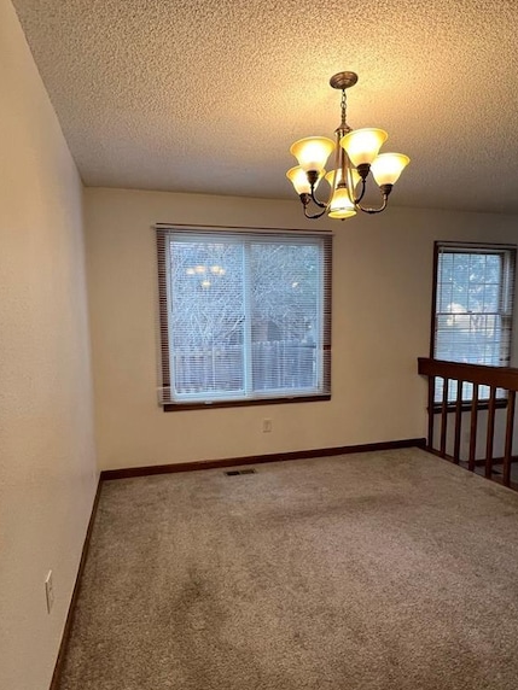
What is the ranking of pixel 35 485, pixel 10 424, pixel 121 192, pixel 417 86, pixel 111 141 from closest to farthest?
pixel 10 424
pixel 35 485
pixel 417 86
pixel 111 141
pixel 121 192

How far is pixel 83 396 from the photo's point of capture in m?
2.54

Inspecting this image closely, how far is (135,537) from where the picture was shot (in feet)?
7.65

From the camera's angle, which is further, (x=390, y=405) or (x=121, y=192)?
(x=390, y=405)

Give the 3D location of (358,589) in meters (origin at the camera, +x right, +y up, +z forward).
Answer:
(0.47, -1.17, 1.87)

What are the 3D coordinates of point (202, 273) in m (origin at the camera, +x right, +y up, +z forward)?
(-0.48, 0.59, 3.44)

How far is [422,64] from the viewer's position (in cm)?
178

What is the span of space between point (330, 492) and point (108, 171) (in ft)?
9.23

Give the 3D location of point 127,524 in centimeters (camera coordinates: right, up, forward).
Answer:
(-85, -116, 249)

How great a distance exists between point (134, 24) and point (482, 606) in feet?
8.89

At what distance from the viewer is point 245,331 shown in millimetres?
3546

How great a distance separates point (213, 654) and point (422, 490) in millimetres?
2119

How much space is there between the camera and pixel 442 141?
2.57 metres

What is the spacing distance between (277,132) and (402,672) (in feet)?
8.42

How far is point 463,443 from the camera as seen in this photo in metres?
4.35

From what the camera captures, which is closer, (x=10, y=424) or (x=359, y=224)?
(x=10, y=424)

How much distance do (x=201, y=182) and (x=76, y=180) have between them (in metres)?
0.89

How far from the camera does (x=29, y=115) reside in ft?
5.02

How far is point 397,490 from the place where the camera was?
3.05 metres

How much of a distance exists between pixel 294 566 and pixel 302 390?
6.19ft

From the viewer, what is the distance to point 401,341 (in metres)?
4.08

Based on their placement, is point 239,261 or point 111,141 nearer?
point 111,141

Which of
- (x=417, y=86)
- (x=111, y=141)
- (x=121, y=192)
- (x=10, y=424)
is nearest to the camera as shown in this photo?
(x=10, y=424)
